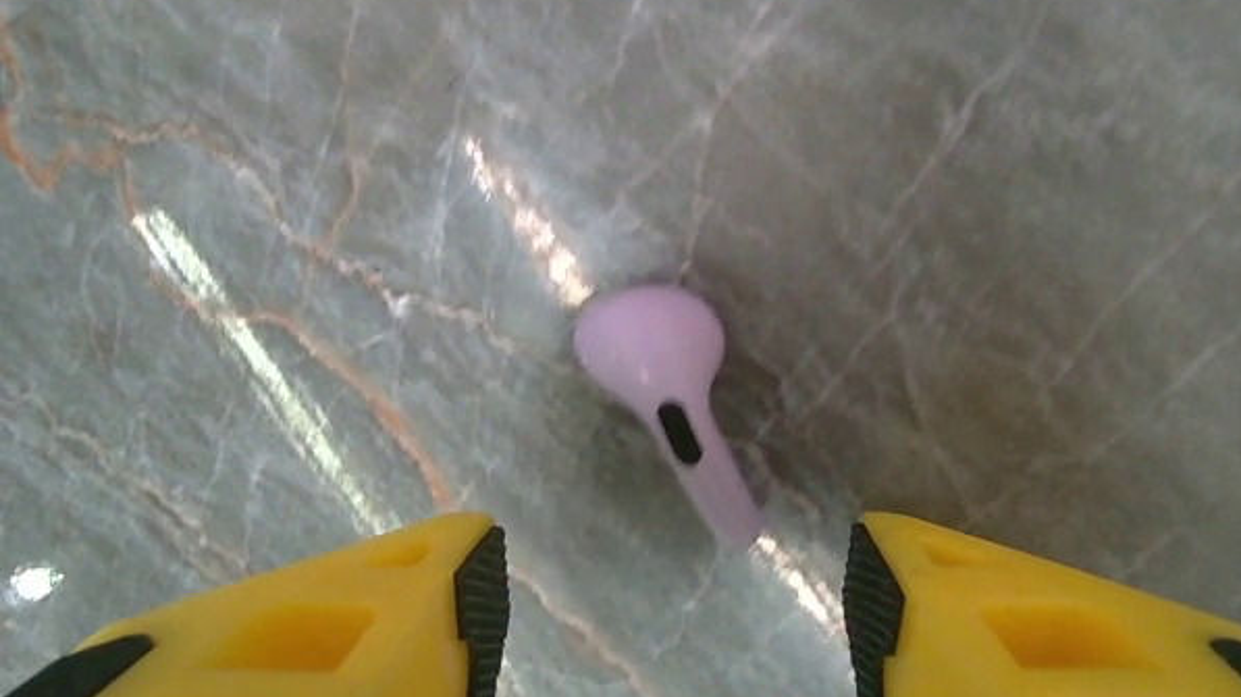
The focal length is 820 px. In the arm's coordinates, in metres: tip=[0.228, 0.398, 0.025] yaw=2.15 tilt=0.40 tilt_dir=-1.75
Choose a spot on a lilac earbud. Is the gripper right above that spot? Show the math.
Lilac earbud: at (649, 344)
Going straight down, the gripper lands at: (693, 520)
Error right in the image ≈ -0.003 m
Error up in the image ≈ 0.025 m
Image right, in the arm's axes = (cos(yaw), sin(yaw)) = (cos(2.15), sin(2.15)) = (-0.547, 0.837)
Image up, in the arm's axes = (-sin(yaw), cos(yaw)) = (-0.837, -0.547)
Move = error right · image right + error up · image up = -0.003 · (-0.547, 0.837) + 0.025 · (-0.837, -0.547) = (-0.019, -0.016) m
Target = tip + move = (0.228, 0.398) + (-0.019, -0.016) = (0.209, 0.382) m
Distance to move = √((-0.019)² + (-0.016)²) = 0.025 m
Lined up (within 0.02 m)? 0.025 ≥ 0.02, so no
